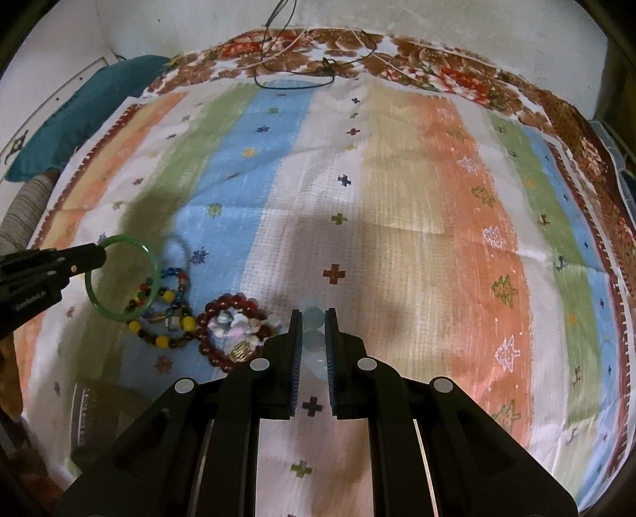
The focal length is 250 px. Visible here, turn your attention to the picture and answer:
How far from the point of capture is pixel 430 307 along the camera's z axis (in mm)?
201

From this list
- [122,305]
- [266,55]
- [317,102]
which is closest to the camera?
[122,305]

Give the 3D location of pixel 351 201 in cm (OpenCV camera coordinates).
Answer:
(3.7, -6.3, 25.8)

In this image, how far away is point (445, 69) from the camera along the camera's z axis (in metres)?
0.444

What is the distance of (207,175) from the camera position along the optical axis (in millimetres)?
295

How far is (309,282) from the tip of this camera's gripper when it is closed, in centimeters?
8.9

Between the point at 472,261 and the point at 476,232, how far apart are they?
43 mm

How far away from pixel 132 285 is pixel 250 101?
0.388m

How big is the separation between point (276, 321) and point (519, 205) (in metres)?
0.368

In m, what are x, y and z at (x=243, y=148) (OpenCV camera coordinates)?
(-0.108, -0.163, 0.319)

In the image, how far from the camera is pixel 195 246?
0.242m

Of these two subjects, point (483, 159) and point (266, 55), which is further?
point (266, 55)

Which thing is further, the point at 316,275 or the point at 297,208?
the point at 297,208

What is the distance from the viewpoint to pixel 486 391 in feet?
0.528

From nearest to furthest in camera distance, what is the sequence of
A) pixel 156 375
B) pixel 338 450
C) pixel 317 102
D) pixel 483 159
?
pixel 338 450, pixel 156 375, pixel 483 159, pixel 317 102

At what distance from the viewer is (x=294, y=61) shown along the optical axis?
492 mm

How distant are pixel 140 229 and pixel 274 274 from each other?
7.94 inches

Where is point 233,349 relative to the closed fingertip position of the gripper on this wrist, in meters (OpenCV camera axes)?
(-0.072, 0.039, 0.059)

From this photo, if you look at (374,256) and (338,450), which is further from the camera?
(374,256)

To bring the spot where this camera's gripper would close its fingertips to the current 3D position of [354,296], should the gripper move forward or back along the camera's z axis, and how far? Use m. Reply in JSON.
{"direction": "forward", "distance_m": 0.079}

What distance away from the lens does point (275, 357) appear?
78 millimetres

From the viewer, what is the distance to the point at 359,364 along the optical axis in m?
0.074

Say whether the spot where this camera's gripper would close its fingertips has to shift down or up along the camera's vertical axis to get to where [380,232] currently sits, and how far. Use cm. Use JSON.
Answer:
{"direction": "up", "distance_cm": 6.3}

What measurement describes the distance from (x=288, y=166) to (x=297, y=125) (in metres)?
0.106

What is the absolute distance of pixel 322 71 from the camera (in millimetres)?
463

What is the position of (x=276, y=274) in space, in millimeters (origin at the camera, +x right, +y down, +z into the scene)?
(-37, 13, 221)

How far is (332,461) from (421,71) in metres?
0.755
